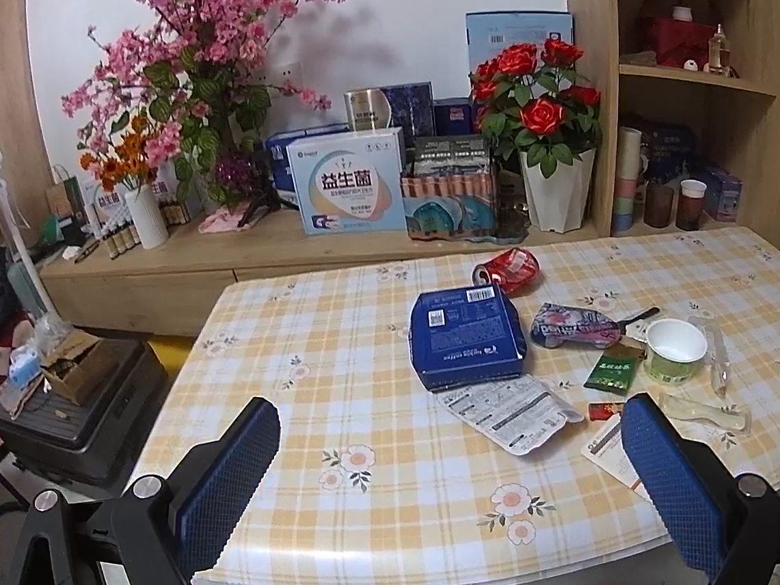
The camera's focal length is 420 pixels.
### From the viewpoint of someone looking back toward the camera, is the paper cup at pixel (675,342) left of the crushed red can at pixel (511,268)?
Yes.

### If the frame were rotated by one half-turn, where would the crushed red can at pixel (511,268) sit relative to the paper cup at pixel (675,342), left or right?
Right.

